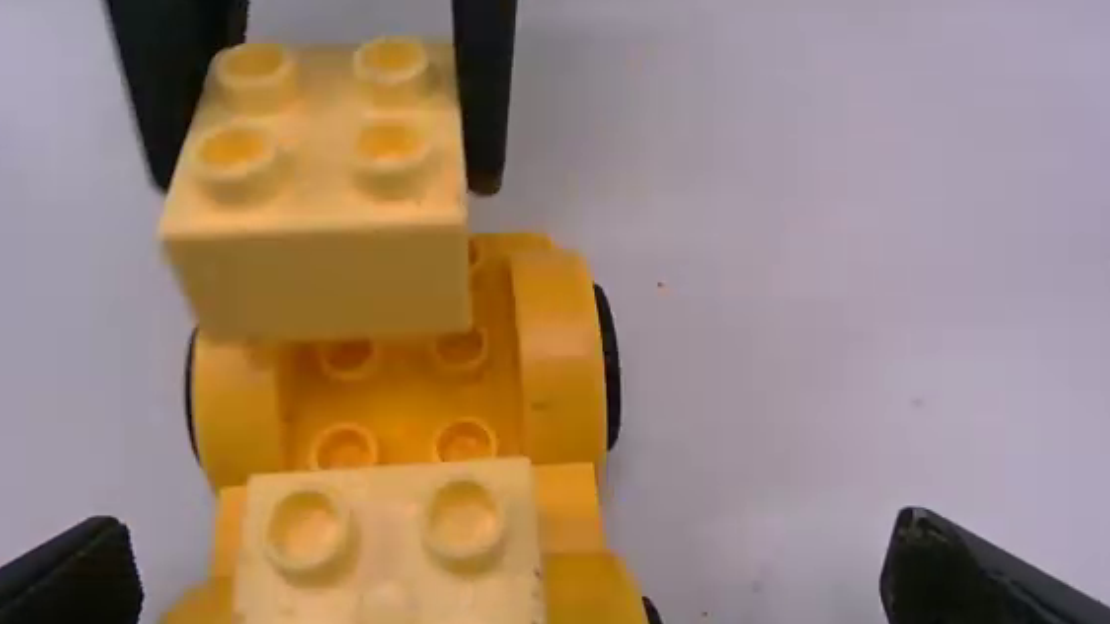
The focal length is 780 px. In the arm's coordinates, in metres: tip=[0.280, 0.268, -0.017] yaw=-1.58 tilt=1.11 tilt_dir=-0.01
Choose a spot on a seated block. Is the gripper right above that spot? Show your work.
Seated block: at (386, 601)
Spot straight below the gripper: (507, 557)
Gap right in the picture ≈ -0.012 m
Gap up in the picture ≈ -0.009 m
Picture right, in the arm's axes = (cos(yaw), sin(yaw)) = (cos(-1.58), sin(-1.58)) = (-0.009, -1.000)
Picture up, in the arm's axes = (-sin(yaw), cos(yaw)) = (1.000, -0.009)
Move = gap right * picture right + gap up * picture up = -0.012 * (-0.009, -1.000) + (-0.009) * (1.000, -0.009) = (-0.009, 0.012) m
New position = tip + move = (0.280, 0.268) + (-0.009, 0.012) = (0.271, 0.280) m
Distance to move = sqrt((-0.009)^2 + 0.012^2) = 0.015 m
Lined up (within 0.02 m)? 0.015 < 0.02, so yes
